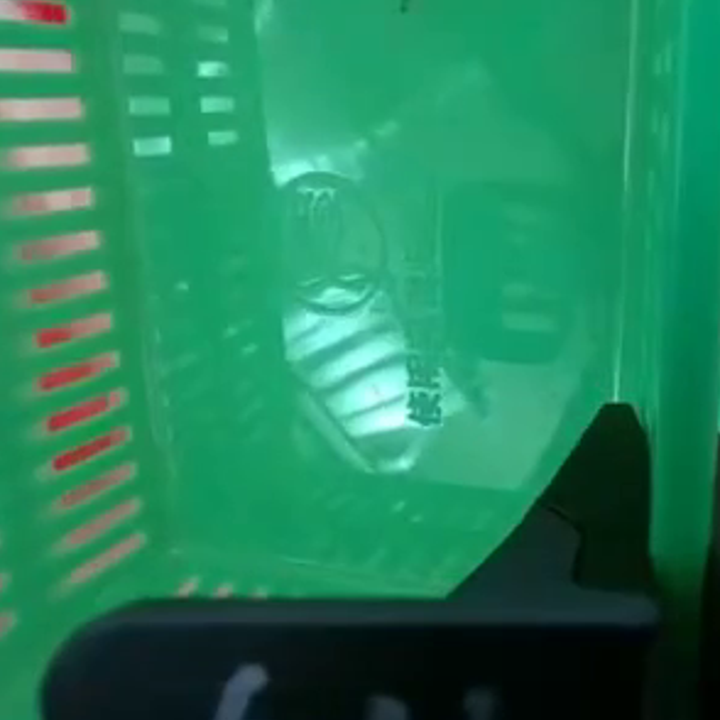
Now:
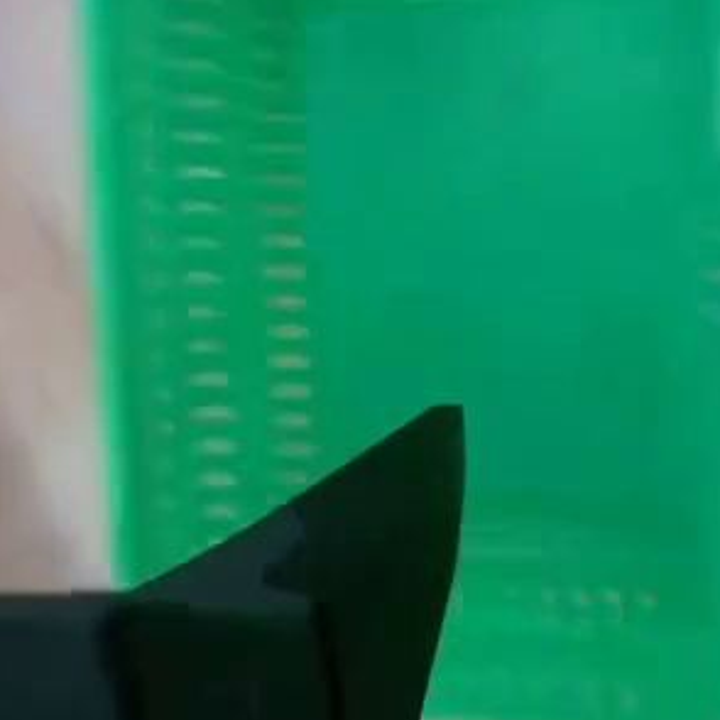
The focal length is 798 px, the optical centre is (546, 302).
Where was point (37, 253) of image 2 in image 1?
hidden
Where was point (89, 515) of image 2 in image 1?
hidden
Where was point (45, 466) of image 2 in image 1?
hidden
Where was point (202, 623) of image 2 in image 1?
on the gripper
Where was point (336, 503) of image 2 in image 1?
on the gripper
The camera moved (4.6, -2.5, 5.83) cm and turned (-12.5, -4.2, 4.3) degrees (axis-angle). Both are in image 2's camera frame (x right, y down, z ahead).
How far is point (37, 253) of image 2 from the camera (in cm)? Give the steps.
In image 1: hidden, so can't triangulate
Depth by eye ~ 22.7 cm
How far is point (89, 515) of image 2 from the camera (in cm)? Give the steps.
In image 1: hidden, so can't triangulate
Depth by eye ~ 22.9 cm
